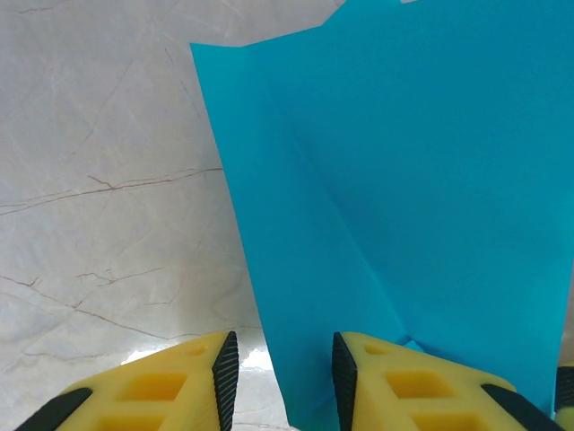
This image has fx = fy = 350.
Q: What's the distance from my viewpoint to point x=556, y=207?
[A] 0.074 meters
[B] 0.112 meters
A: B
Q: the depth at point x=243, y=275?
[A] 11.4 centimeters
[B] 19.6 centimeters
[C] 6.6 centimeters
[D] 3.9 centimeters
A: A
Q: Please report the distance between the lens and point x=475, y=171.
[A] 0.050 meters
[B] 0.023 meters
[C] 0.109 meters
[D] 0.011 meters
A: C
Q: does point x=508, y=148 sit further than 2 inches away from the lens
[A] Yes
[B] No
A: A
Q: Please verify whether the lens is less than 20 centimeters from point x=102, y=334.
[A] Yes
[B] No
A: A
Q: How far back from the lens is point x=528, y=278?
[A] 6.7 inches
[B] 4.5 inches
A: B
